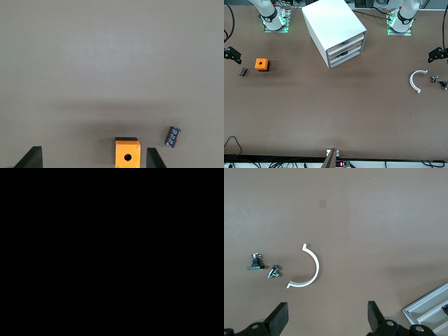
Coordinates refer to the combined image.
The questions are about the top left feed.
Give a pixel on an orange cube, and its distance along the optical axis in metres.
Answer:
(128,155), 0.536 metres

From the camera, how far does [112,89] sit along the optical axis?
1.863 feet

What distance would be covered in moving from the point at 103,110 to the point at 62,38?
0.860 ft

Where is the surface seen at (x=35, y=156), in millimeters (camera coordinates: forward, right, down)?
(132, -58, 55)

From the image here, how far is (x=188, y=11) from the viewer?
0.56 metres

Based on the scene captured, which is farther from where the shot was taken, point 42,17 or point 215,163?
point 215,163

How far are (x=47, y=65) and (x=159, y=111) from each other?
1.273ft

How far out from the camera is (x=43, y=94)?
564 mm

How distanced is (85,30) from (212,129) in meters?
0.52

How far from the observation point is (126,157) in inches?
20.99

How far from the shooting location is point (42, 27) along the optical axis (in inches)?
21.61

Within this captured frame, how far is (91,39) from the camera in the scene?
55.5 centimetres

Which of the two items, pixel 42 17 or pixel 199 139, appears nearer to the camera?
pixel 42 17

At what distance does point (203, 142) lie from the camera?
0.59 metres

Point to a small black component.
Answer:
[172,136]

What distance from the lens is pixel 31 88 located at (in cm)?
56.2

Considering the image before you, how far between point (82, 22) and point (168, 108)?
381 mm

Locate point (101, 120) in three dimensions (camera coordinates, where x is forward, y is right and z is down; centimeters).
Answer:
(57.4, -3.3, 11.8)

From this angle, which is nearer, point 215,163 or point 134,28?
point 134,28
